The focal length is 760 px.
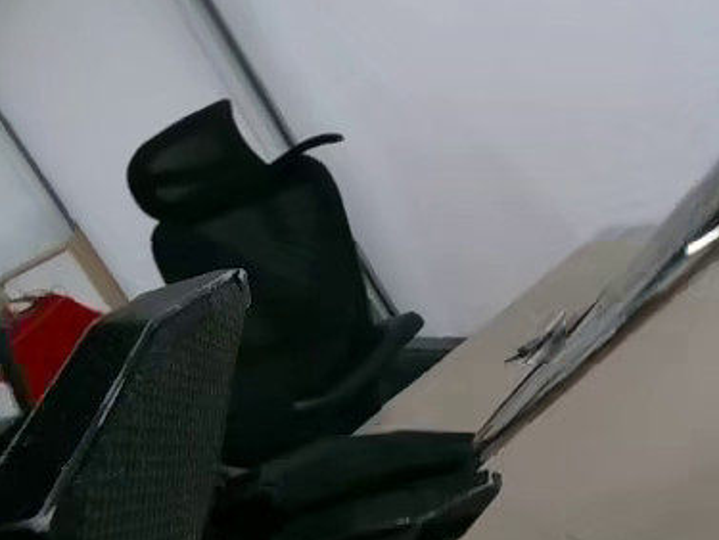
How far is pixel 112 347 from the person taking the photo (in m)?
0.076

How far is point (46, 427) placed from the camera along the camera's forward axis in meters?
0.068

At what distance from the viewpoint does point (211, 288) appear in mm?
94

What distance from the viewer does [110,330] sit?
0.079 meters

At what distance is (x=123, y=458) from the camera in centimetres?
7.0

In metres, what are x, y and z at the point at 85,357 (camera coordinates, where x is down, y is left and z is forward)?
(0.008, 0.026, 0.076)

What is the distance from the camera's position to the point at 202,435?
88 mm

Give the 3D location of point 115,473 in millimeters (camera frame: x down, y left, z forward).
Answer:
(17, 21, 69)

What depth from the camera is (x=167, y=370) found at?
0.079m

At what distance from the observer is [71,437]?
67 mm

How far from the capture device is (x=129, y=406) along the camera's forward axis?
7.1 cm
